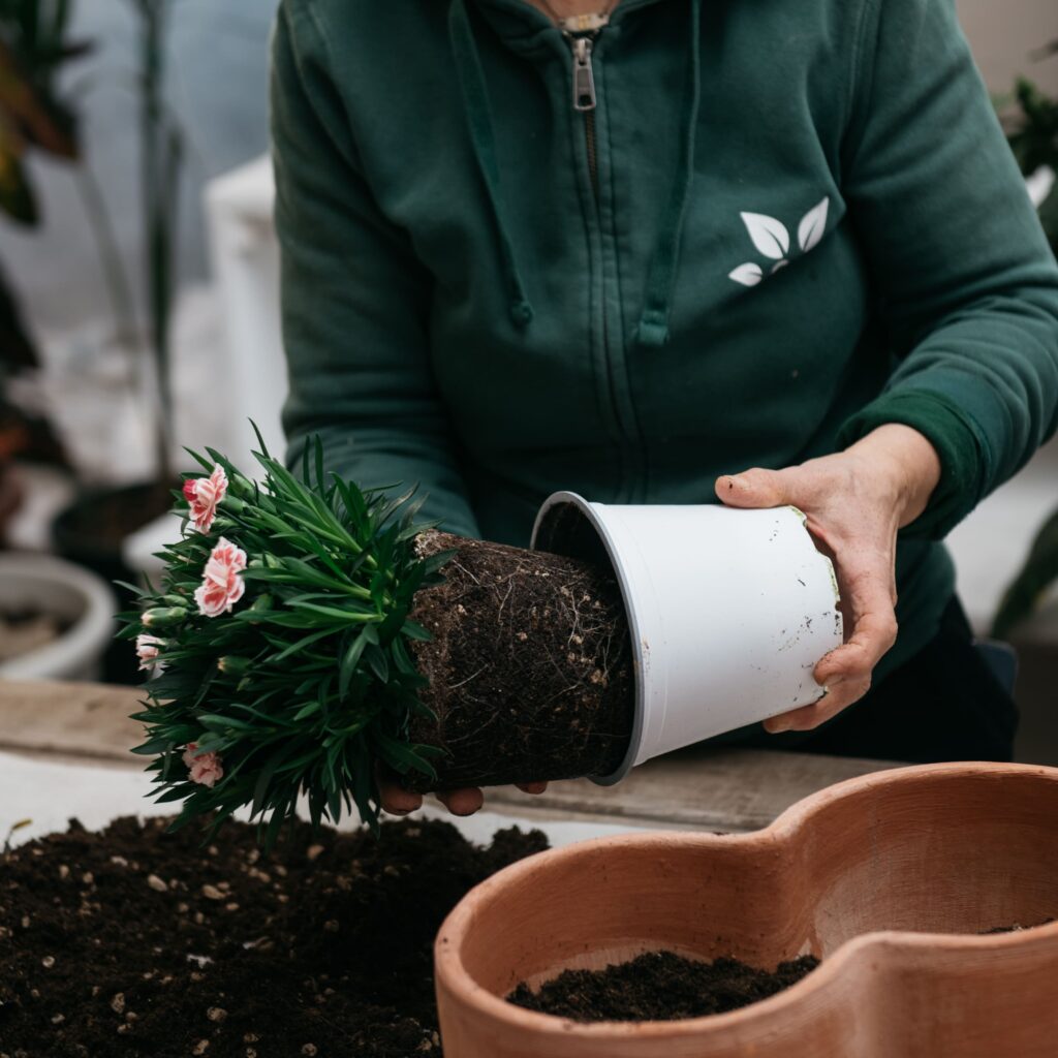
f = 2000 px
point [553, 112] distance to camera = 107cm.
depth at the carnation plant @ [362, 654] = 87cm.
point [726, 455]/the white plastic pot @ [707, 611] farther from lens = Point [726, 455].
point-to-point distance the hoodie zipper @ [589, 103]–point [726, 455] = 21cm.
more distant of point [847, 293] / point [584, 688] = Point [847, 293].
